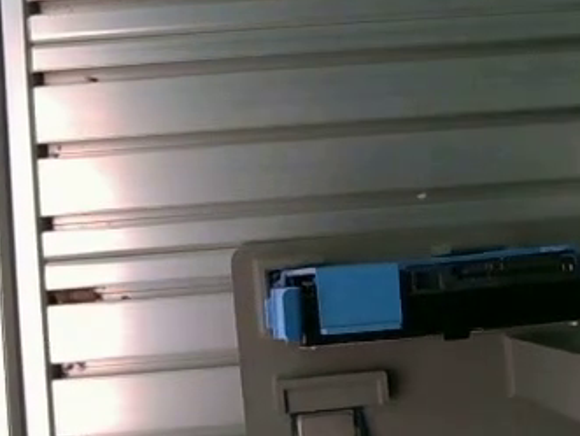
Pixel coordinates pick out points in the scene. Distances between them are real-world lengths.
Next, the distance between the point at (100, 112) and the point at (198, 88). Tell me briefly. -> About 2.2 inches, straight-line.
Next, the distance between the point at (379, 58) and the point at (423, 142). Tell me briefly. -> About 2.1 inches, straight-line.
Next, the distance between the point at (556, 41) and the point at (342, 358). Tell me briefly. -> About 8.4 inches, straight-line.
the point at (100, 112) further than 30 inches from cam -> no
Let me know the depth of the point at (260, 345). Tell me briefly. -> About 14.4 inches.
